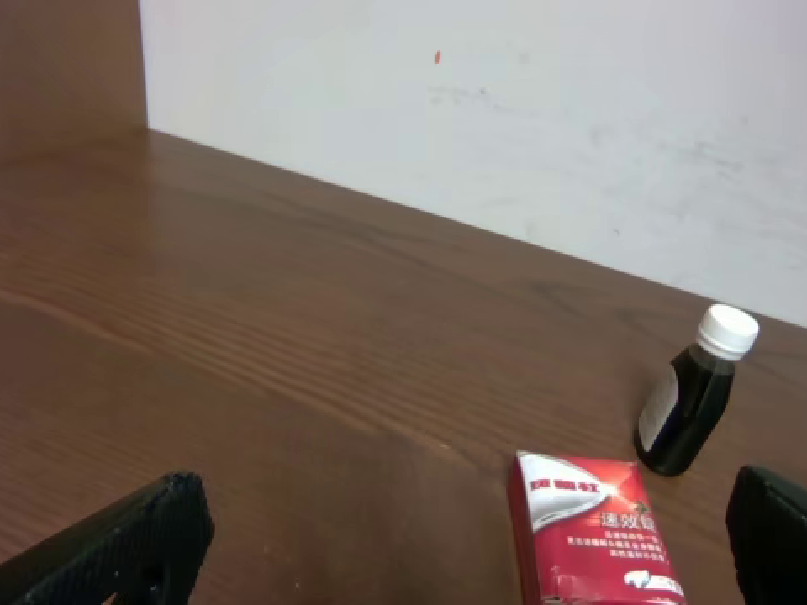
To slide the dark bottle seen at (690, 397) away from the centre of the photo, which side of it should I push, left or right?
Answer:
Left
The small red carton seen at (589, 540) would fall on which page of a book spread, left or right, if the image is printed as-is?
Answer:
Right
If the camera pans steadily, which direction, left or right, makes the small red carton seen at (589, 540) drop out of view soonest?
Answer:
Left
